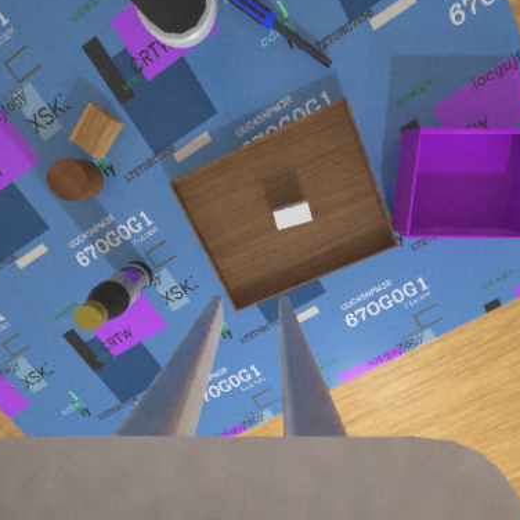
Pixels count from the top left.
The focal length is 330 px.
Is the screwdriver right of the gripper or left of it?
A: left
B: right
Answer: B: right
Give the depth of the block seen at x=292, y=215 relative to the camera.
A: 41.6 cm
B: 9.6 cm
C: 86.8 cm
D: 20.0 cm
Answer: A: 41.6 cm
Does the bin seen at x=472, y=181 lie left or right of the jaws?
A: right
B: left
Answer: A: right
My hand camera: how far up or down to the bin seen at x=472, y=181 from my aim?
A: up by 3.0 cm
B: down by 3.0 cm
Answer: A: up by 3.0 cm
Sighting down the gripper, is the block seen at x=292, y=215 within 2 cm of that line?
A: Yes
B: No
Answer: B: No
